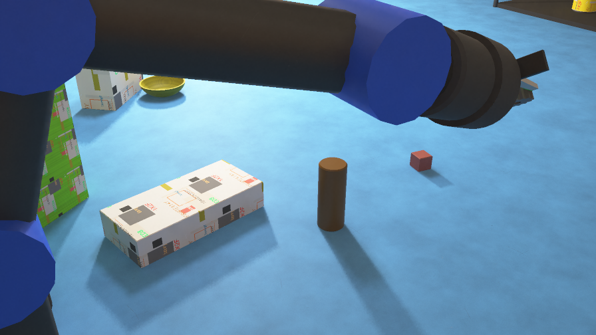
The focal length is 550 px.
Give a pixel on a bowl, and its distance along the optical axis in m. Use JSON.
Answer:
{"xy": [161, 84], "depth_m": 1.085}

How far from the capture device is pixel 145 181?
77.3cm

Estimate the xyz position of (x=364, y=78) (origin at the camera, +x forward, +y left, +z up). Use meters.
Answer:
(0.335, -0.041, 0.055)

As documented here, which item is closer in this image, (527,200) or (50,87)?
(50,87)

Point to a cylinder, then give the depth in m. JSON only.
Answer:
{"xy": [331, 193], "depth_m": 0.641}

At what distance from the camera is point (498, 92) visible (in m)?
0.455

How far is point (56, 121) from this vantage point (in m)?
0.658

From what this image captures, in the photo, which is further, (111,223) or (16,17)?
(111,223)

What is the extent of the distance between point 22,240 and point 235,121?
0.644m

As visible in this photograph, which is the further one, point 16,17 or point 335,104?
point 335,104

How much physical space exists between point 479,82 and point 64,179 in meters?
0.512

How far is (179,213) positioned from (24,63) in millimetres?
368

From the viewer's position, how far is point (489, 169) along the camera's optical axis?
807 mm

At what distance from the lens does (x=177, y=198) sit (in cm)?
66.4

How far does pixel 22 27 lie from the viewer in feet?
0.903

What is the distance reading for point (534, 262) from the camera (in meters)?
0.619

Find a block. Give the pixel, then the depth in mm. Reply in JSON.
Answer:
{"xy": [421, 161], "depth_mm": 790}

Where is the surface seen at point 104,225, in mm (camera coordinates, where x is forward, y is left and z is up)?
(647, 229, -69)

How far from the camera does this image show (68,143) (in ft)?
2.239

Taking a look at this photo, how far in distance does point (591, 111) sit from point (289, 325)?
0.754 metres

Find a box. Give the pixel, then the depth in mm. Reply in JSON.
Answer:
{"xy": [181, 211], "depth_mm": 638}
